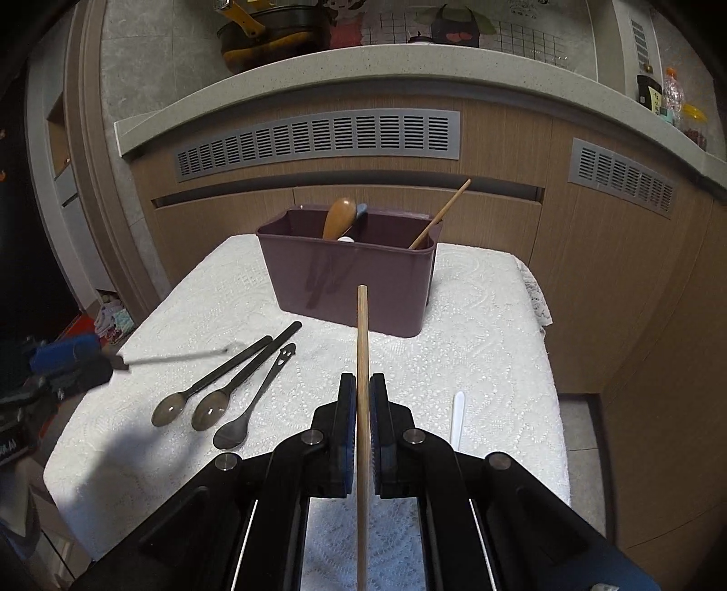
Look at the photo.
<question>Which of the two, the point at (176, 264) or the point at (507, 307), is further from the camera? Answer in a sentence.</question>
<answer>The point at (176, 264) is more distant.</answer>
<question>need distance the point at (148, 254) to the point at (507, 307)
Tell me briefly.</question>
<answer>approx 86.8 centimeters</answer>
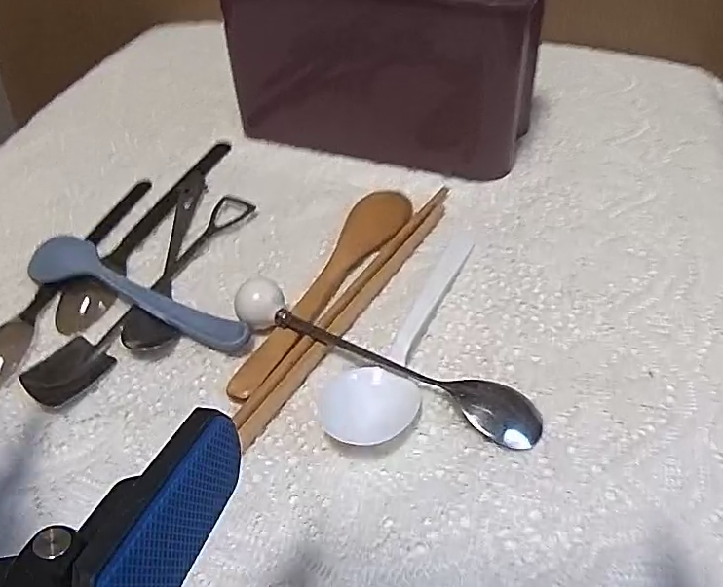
<question>Which of the two, the point at (173, 529) or the point at (264, 505), is further from the camera? Answer in a sentence.</question>
<answer>The point at (264, 505) is more distant.</answer>
<question>need distance the point at (160, 482) to the point at (80, 311)
Tell me briefly.</question>
<answer>approx 20.9 centimeters</answer>
